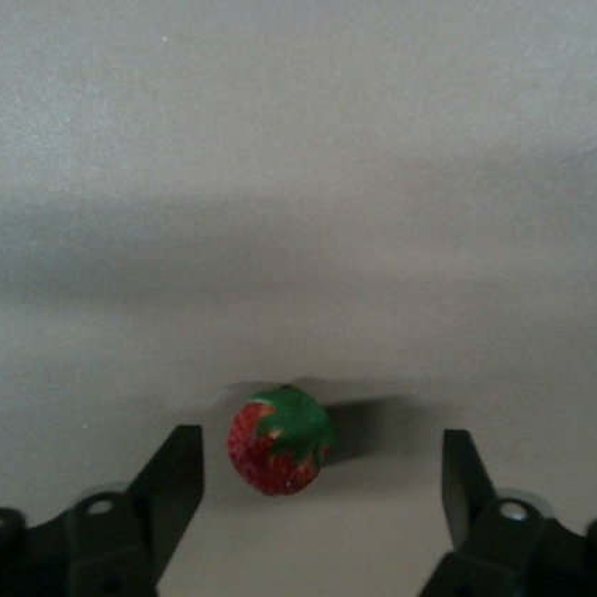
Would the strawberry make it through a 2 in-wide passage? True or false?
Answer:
True
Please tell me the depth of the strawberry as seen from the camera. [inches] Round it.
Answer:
6 in
